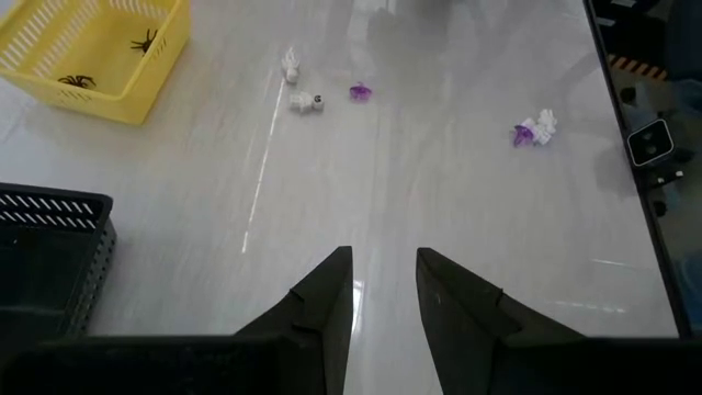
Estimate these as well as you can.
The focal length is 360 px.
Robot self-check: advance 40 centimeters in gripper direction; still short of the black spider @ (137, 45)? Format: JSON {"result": false}
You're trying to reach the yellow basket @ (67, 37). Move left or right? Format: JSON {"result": "left"}
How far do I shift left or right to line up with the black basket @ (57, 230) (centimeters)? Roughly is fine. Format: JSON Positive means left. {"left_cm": 24}
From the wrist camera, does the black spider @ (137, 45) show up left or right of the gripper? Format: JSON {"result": "left"}
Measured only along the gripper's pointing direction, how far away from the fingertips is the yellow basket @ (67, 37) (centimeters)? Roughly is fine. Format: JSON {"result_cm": 26}
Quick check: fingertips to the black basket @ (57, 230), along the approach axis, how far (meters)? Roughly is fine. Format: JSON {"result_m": 0.15}
